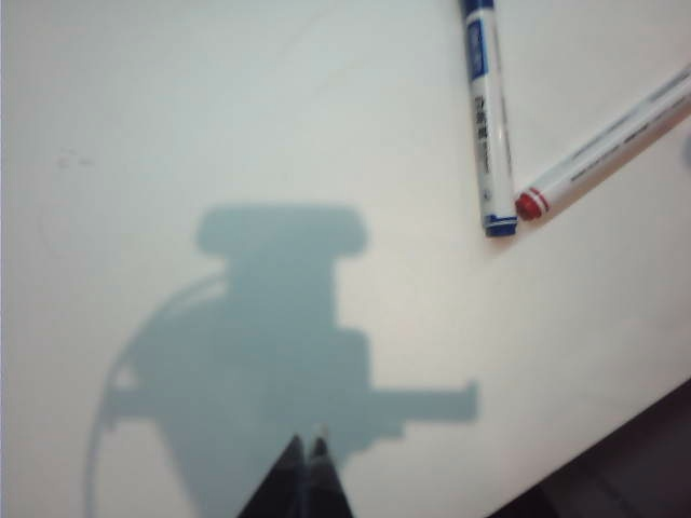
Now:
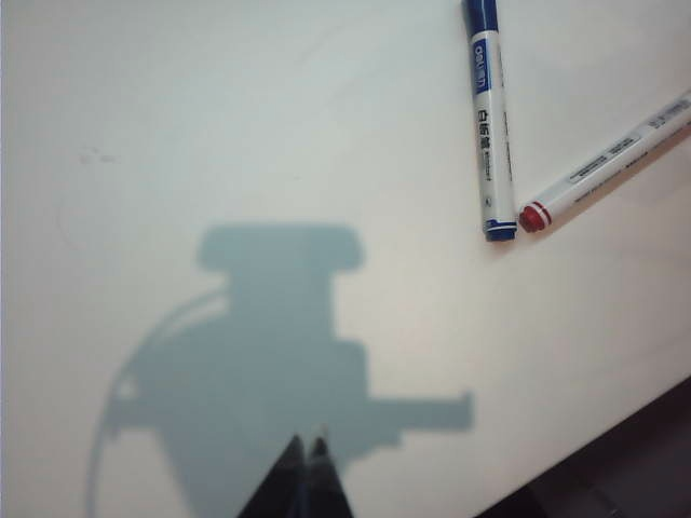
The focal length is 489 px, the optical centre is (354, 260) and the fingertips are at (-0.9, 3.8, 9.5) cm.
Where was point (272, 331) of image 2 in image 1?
[273, 319]
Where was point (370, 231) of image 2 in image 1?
[372, 219]
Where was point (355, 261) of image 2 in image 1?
[359, 245]
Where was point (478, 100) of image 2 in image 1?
[475, 87]
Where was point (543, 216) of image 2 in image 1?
[540, 203]
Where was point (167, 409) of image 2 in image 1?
[166, 399]
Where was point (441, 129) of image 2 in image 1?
[436, 119]
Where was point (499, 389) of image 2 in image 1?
[504, 381]
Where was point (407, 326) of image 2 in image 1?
[409, 317]
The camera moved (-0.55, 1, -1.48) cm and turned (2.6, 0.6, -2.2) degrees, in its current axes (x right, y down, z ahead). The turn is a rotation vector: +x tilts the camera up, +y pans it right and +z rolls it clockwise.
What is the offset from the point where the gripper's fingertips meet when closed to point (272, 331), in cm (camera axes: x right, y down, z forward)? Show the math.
Same point in image 1: (273, 319)
Lens distortion: small
Corrected for the turn = (273, 319) rotated by (-2.6, -0.6, 2.2) degrees = (265, 338)
Parallax in x = 265 - 272 = -7 px, too small to triangulate
Estimated depth ≈ 27.3 cm
Right of the camera = (x - centre x) · depth / focal length = (272 - 354) · 27.3 / 489 = -4.6 cm
Down from the camera = (y - centre y) · depth / focal length = (331 - 260) · 27.3 / 489 = 4.0 cm
Offset = (right, down, depth) - fingertips = (-4.6, 4.0, 27.3) - (-0.9, 3.8, 9.5) = (-3.7, 0.2, 17.8) cm
Is that point where the fingertips would close? no
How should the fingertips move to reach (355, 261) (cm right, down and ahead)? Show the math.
Same point in image 1: (359, 245)
Lens distortion: small
Corrected for the turn = (359, 245) rotated by (-2.6, -0.6, 2.2) degrees = (354, 267)
Parallax in y = 267 - 261 = 6 px, too small to triangulate
Estimated depth ≈ 27.4 cm
Right of the camera = (x - centre x) · depth / focal length = (355 - 354) · 27.4 / 489 = 0.1 cm
Down from the camera = (y - centre y) · depth / focal length = (261 - 260) · 27.4 / 489 = 0.1 cm
Offset = (right, down, depth) - fingertips = (0.1, 0.1, 27.4) - (-0.9, 3.8, 9.5) = (1.0, -3.7, 17.9) cm
Is that point where the fingertips would close? no
